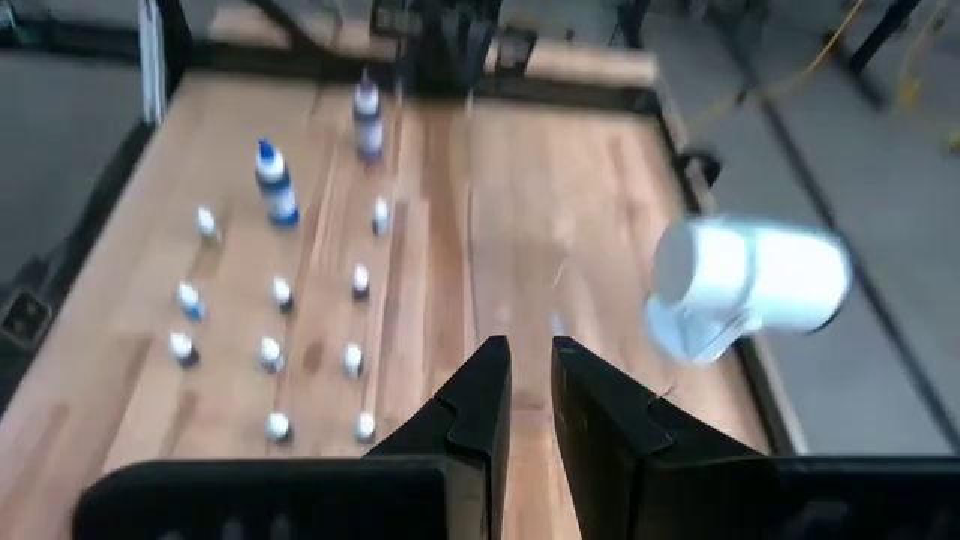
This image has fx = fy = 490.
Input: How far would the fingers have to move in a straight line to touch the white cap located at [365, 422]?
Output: Approximately 0.394 meters.
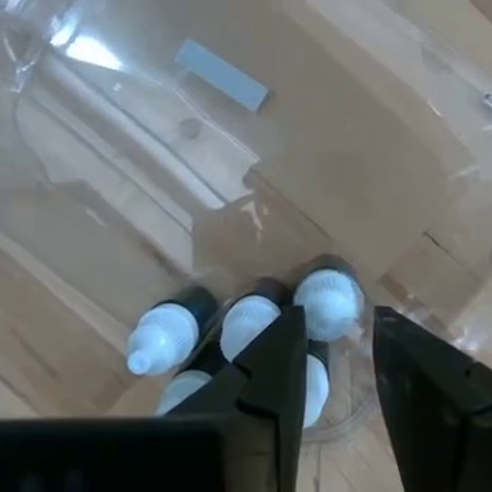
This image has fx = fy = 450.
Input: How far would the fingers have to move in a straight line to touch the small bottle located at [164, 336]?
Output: Approximately 0.054 meters.
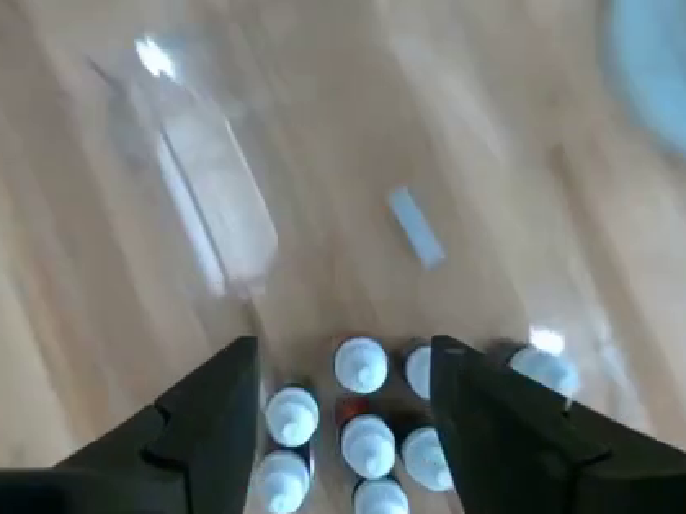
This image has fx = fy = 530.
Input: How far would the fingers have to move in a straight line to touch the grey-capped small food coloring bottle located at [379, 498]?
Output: Approximately 0.095 meters.
